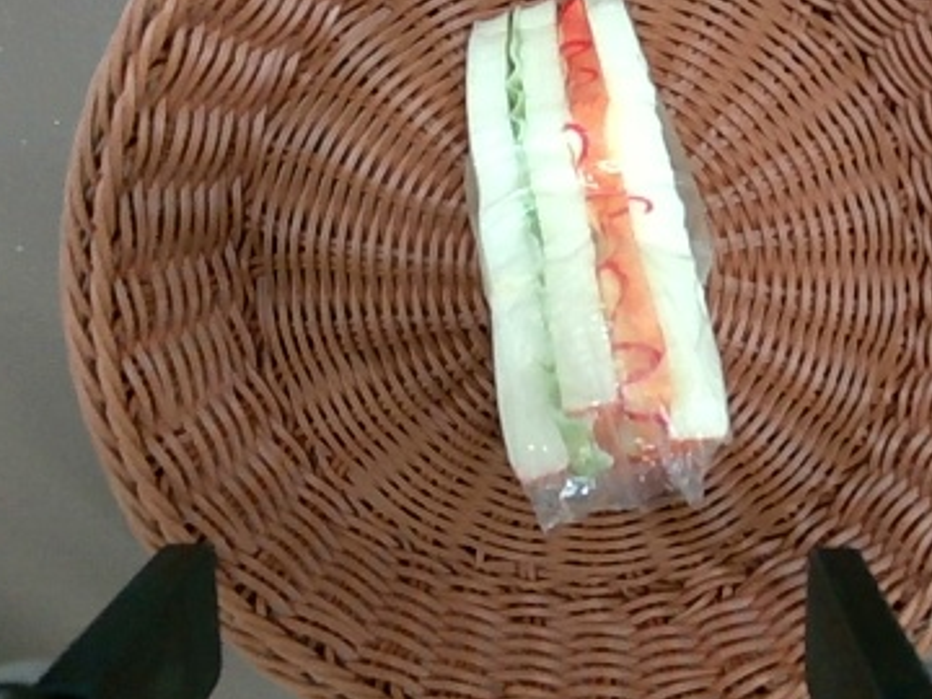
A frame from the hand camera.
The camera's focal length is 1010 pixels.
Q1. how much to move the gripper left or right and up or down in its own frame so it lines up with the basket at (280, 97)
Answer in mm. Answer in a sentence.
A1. The in-plane displacement from the gripper axis to the basket at (280, 97) amounts to 85 mm left and 71 mm up.

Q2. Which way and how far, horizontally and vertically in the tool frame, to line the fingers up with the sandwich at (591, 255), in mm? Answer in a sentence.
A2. The in-plane displacement from the gripper axis to the sandwich at (591, 255) amounts to 12 mm right and 38 mm up.

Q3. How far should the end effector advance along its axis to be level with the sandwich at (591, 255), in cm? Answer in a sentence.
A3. The forward distance from the fingertips along the gripper's axis to the sandwich at (591, 255) is 7.2 cm.

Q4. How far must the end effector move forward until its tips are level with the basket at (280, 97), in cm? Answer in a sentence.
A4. The fingertips would draw level with the basket at (280, 97) after a forward move of 16.6 cm.

